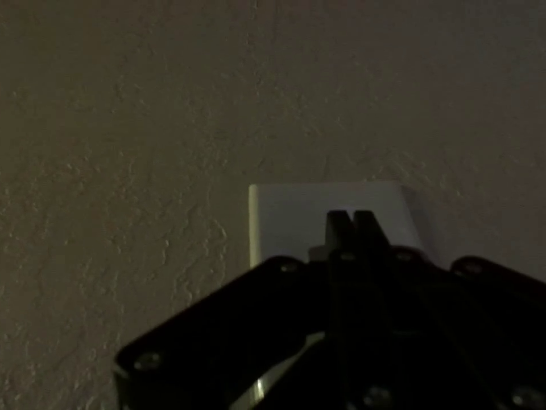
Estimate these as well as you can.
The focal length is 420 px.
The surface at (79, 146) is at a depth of 0.241m.
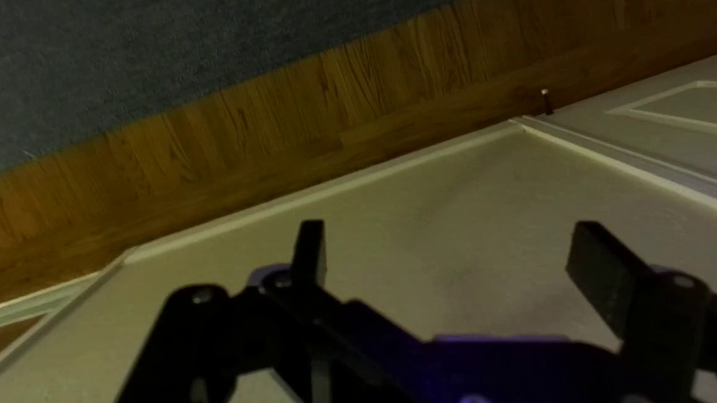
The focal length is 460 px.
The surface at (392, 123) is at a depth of 1.406m.
